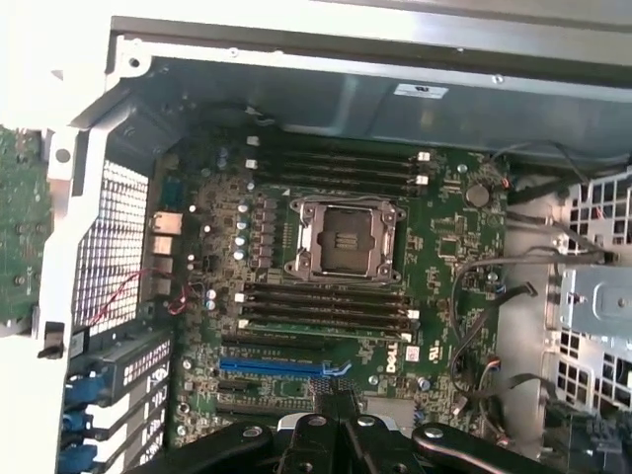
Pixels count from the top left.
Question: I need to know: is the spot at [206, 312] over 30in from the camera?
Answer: no

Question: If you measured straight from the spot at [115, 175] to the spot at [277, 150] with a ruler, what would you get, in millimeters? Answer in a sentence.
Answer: In the real scene, the spot at [115, 175] and the spot at [277, 150] are separated by 140mm, point to point.

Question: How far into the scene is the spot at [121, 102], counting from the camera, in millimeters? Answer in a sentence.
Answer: From the lens, the spot at [121, 102] is about 215mm away.

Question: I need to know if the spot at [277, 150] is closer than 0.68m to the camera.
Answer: yes

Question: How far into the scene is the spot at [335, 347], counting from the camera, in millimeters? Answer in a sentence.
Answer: The estimated depth of the spot at [335, 347] from the camera is 348mm.

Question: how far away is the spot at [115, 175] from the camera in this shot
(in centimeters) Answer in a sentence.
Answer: The camera is separated from the spot at [115, 175] by 25.7cm.

